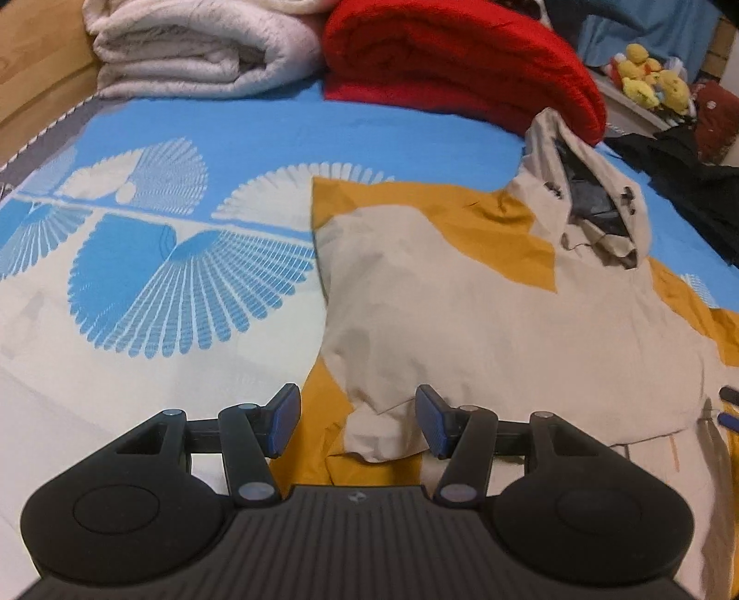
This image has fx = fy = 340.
Comparing the thick red blanket @ [462, 60] and the spot at [594, 286], the more distant object is the thick red blanket @ [462, 60].
The bed @ [287, 125] is at a depth of 49.4 centimetres.
The photo places the spot at [319, 125] at a depth of 50.4 centimetres.
The folded fluffy white blanket @ [194, 51] appears at a camera distance of 47.3 centimetres.
Depth-wise, the spot at [567, 260] exceeds the spot at [118, 403] by 8.8 centimetres.
